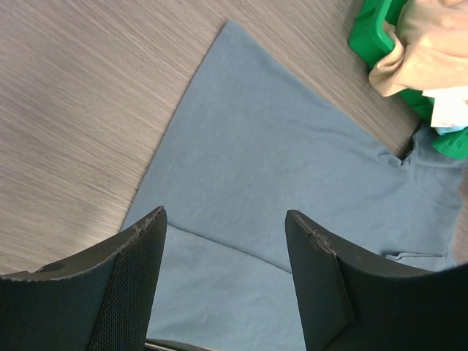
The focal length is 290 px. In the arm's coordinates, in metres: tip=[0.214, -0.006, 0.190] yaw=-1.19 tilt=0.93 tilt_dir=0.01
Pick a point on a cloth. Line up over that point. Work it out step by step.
Cloth: pixel (254, 148)
Where the gripper would land: (155, 188)
Error right in the picture ~ 0.122 m
Error up in the picture ~ 0.047 m
Picture right, in the arm's axes = (cos(yaw), sin(yaw)) = (cos(-1.19), sin(-1.19)) = (0.372, -0.928)
Picture up, in the arm's axes = (-sin(yaw), cos(yaw)) = (0.928, 0.372)
Move = error right * picture right + error up * picture up = 0.122 * (0.372, -0.928) + 0.047 * (0.928, 0.372) = (0.089, -0.096) m
Goal = tip + move = (0.214, -0.006) + (0.089, -0.096) = (0.303, -0.102) m
Distance to move = sqrt(0.089**2 + (-0.096)**2) = 0.131 m
Already lined up (within 0.02 m)? 0.131 >= 0.02, so no
